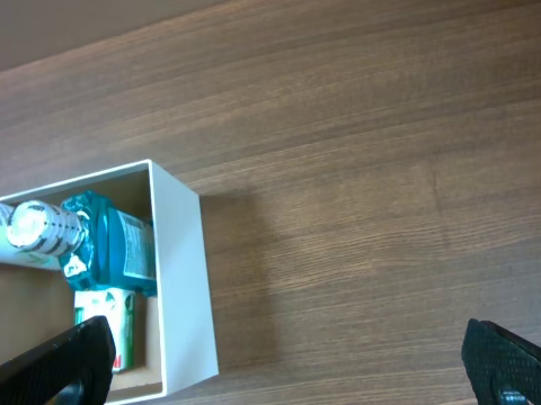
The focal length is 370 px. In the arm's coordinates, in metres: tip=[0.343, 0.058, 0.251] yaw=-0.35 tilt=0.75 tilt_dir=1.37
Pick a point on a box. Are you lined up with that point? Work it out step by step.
Box: pixel (11, 298)
Going straight down, the gripper lands at: (337, 323)
Gap right in the picture ≈ -0.312 m
Gap up in the picture ≈ 0.019 m
Picture right, in the arm's axes = (cos(yaw), sin(yaw)) = (cos(-0.35), sin(-0.35)) = (0.939, -0.343)
Picture up, in the arm's axes = (-sin(yaw), cos(yaw)) = (0.343, 0.939)
Move = gap right · picture right + gap up · picture up = -0.312 · (0.939, -0.343) + 0.019 · (0.343, 0.939) = (-0.286, 0.125) m
Goal = tip + move = (0.343, 0.058) + (-0.286, 0.125) = (0.057, 0.183) m
Distance to move = √((-0.286)² + 0.125²) = 0.312 m
Lined up (within 0.02 m)? 0.312 ≥ 0.02, so no
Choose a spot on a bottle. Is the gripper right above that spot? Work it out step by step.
Bottle: pixel (96, 237)
Going straight down, the gripper lands at: (337, 323)
Gap right in the picture ≈ -0.167 m
Gap up in the picture ≈ 0.058 m
Picture right, in the arm's axes = (cos(yaw), sin(yaw)) = (cos(-0.35), sin(-0.35)) = (0.939, -0.343)
Picture up, in the arm's axes = (-sin(yaw), cos(yaw)) = (0.343, 0.939)
Move = gap right · picture right + gap up · picture up = -0.167 · (0.939, -0.343) + 0.058 · (0.343, 0.939) = (-0.137, 0.112) m
Goal = tip + move = (0.343, 0.058) + (-0.137, 0.112) = (0.206, 0.170) m
Distance to move = √((-0.137)² + 0.112²) = 0.177 m
Lined up (within 0.02 m)? 0.177 ≥ 0.02, so no
